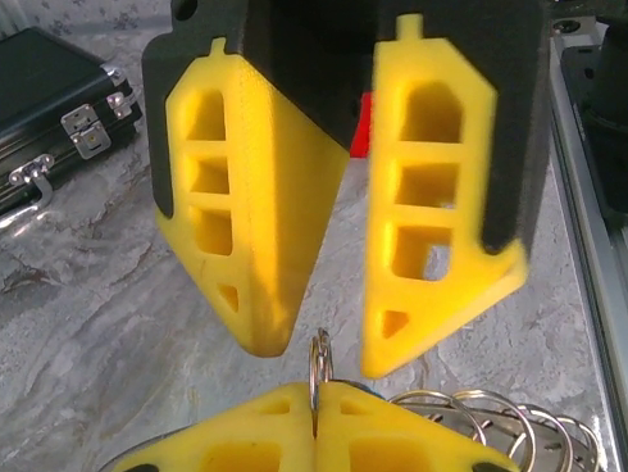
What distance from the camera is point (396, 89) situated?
0.272 ft

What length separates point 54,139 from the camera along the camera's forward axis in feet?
1.262

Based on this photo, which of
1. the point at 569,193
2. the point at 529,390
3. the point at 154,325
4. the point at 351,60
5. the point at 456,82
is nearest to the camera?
the point at 456,82

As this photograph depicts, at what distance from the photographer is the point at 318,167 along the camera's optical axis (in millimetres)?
128

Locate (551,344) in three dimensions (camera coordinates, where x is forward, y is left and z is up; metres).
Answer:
(0.253, -0.119, -0.054)

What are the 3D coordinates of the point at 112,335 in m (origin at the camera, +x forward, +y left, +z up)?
(0.301, 0.122, -0.060)

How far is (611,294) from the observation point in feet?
0.879

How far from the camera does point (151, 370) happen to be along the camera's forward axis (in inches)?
11.04

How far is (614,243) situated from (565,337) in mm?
76

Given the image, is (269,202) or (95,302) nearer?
(269,202)

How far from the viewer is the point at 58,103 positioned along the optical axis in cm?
37.8

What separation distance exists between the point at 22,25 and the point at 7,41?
32.3 cm

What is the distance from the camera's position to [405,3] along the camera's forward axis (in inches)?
3.18

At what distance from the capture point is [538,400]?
0.236 metres

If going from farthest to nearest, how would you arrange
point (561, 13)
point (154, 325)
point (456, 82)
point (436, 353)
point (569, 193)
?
point (569, 193)
point (154, 325)
point (436, 353)
point (561, 13)
point (456, 82)

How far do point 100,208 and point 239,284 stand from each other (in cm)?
32.2

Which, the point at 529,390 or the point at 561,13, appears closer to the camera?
the point at 561,13

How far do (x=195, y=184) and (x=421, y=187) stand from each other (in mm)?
47

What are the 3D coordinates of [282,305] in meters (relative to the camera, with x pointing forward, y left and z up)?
(0.115, 0.007, -0.016)

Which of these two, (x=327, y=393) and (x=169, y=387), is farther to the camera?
(x=169, y=387)

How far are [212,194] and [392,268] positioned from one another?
4.1cm

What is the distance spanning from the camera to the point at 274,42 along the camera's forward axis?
0.349ft

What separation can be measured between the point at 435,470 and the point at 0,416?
0.291 metres
